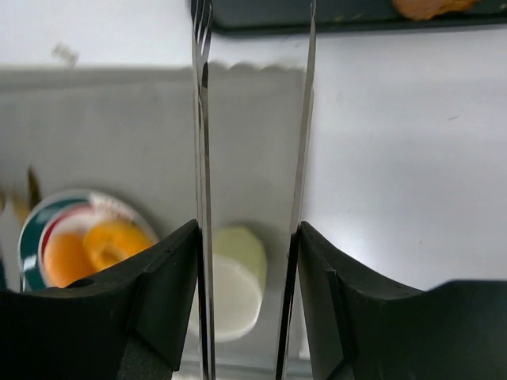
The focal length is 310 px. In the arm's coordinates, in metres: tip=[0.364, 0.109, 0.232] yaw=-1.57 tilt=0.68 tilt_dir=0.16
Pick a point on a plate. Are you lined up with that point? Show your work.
Plate: pixel (74, 210)
Spot straight below the gripper: (279, 170)
Offset right in the picture ≈ -0.255 m
Offset up in the picture ≈ -0.056 m
Picture right, in the arm's axes = (cos(yaw), sin(yaw)) = (cos(-1.57), sin(-1.57)) = (0.001, -1.000)
Picture up, in the arm's axes = (-sin(yaw), cos(yaw)) = (1.000, 0.001)
Move = offset right × picture right + offset up × picture up = -0.255 × (0.001, -1.000) + (-0.056) × (1.000, 0.001) = (-0.056, 0.255) m
Goal = tip + move = (0.364, 0.109) + (-0.056, 0.255) = (0.308, 0.364) m
Distance to move = √((-0.056)² + 0.255²) = 0.261 m
Lined up (within 0.02 m)? 0.261 ≥ 0.02, so no
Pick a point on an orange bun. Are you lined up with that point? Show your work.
Orange bun: pixel (67, 264)
Spot straight below the gripper: (279, 170)
Offset right in the picture ≈ -0.245 m
Offset up in the picture ≈ -0.113 m
Picture right, in the arm's axes = (cos(yaw), sin(yaw)) = (cos(-1.57), sin(-1.57)) = (0.001, -1.000)
Picture up, in the arm's axes = (-sin(yaw), cos(yaw)) = (1.000, 0.001)
Move = offset right × picture right + offset up × picture up = -0.245 × (0.001, -1.000) + (-0.113) × (1.000, 0.001) = (-0.113, 0.245) m
Goal = tip + move = (0.364, 0.109) + (-0.113, 0.245) = (0.251, 0.354) m
Distance to move = √((-0.113)² + 0.245²) = 0.270 m
Lined up (within 0.02 m)? 0.270 ≥ 0.02, so no
